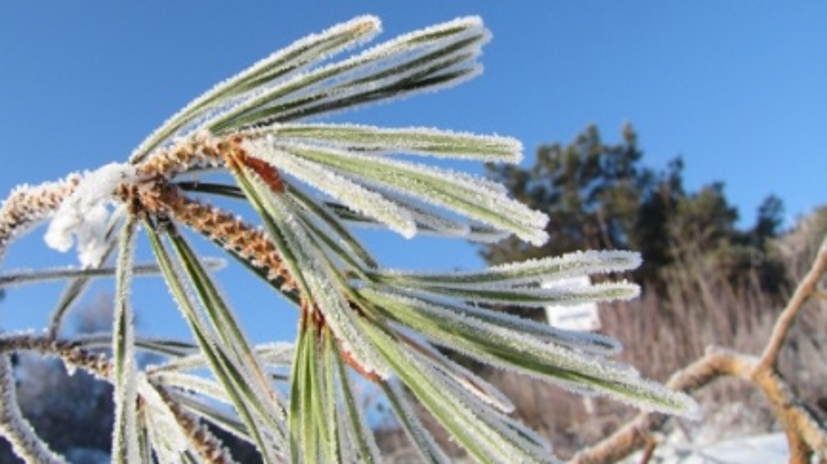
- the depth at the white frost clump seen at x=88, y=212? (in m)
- In camera coordinates, the white frost clump seen at x=88, y=212 has a depth of 0.166 meters.
